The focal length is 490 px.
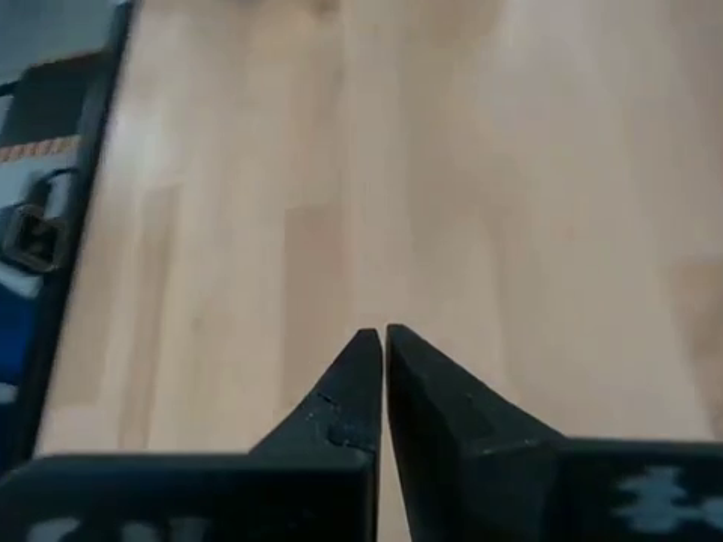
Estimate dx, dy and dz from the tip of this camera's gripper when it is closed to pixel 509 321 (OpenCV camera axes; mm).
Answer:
(82, 11, 184)

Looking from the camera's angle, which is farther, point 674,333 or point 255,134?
point 255,134

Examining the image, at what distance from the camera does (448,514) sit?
0.223 ft

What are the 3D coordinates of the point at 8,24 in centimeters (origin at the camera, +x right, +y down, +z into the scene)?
(-170.9, -119.3, 226.5)

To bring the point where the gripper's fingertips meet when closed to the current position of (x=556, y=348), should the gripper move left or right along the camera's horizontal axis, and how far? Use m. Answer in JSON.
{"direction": "right", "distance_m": 0.105}

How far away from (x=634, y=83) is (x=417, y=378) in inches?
13.45

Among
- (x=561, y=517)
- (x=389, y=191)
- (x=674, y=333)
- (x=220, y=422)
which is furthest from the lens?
(x=389, y=191)

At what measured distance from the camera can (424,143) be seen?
358 mm

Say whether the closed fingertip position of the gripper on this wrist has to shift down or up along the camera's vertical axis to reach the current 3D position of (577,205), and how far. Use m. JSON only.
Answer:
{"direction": "up", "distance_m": 0.059}

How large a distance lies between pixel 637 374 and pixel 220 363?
24.8cm

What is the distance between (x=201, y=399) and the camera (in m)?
0.318

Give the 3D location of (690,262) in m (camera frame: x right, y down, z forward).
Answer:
(0.183, -0.005, 0.284)

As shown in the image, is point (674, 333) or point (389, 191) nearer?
point (674, 333)

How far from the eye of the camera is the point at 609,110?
0.334 metres

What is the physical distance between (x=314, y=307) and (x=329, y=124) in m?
0.152

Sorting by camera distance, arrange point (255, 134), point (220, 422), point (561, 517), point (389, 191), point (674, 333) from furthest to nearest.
point (255, 134)
point (389, 191)
point (220, 422)
point (674, 333)
point (561, 517)

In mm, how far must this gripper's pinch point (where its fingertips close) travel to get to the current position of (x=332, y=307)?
215

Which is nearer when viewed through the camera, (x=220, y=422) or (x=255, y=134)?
(x=220, y=422)

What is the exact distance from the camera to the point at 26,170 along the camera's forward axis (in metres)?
1.791

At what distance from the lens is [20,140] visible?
1.880m

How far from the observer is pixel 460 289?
1.010ft

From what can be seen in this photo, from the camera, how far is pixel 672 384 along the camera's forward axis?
26.2 centimetres

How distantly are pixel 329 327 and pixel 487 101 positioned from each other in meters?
0.198

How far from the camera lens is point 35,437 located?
34.1cm

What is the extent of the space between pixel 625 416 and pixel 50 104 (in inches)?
90.29

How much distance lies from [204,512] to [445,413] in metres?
0.040

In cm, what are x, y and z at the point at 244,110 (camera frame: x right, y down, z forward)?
(-10.0, -13.7, 41.5)
